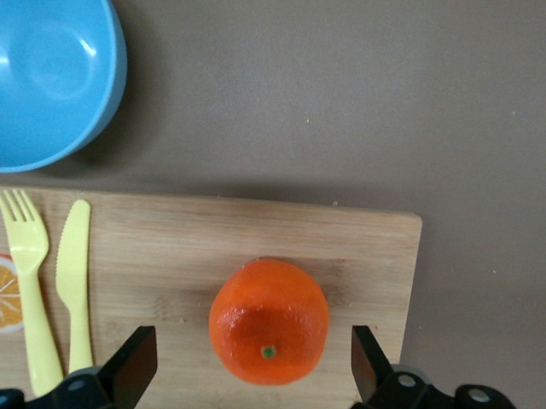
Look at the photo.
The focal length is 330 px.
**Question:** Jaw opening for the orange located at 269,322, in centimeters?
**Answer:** Around 7.3 cm, I'd say.

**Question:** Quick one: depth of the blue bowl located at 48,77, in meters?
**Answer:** Somewhere near 0.211 m.

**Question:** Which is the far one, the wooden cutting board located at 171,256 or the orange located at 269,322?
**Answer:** The more distant is the wooden cutting board.

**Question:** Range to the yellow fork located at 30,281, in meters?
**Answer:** 0.225 m from the camera.

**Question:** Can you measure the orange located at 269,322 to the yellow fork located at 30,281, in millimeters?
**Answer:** approx 171 mm

